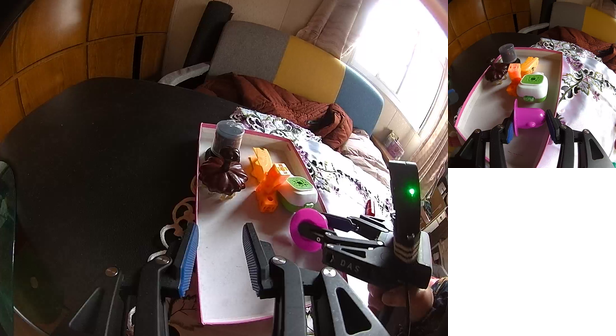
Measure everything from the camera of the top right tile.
Query: If I drew a straight line from the capped jar at 507,53 to the magenta cup at 529,119, how long would it be (inches)? Round it. Return JSON.
Result: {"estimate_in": 7}
Query: What's the range from the camera to the dark pumpkin ornament at 497,73 (inches)? Round it. Return JSON.
Result: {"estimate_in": 7}
Query: How far is the yellow toy at 530,63 from point 489,91 (inches)? Round it. Return JSON.
Result: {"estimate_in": 5}
Query: For the embroidered cloth at 590,103 and the capped jar at 507,53, whose distance to the camera is larger? Return JSON.
Result: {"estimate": "capped jar"}
